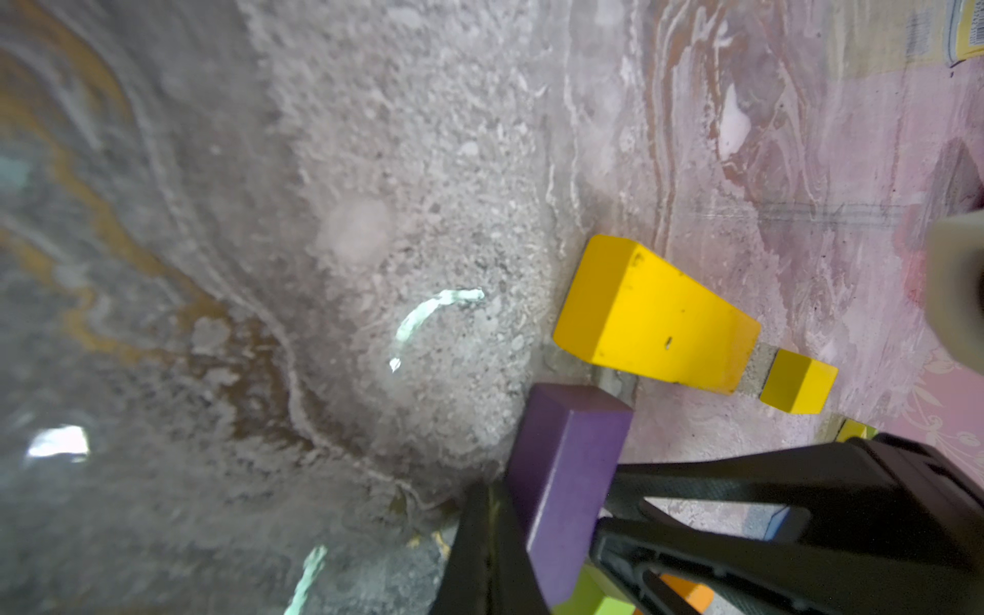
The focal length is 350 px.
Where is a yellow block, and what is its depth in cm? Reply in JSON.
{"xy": [643, 323], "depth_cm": 9.1}
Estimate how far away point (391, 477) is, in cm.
8.0
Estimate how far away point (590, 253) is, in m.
0.091
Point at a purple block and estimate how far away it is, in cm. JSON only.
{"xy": [575, 421], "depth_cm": 8.7}
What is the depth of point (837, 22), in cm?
13.5
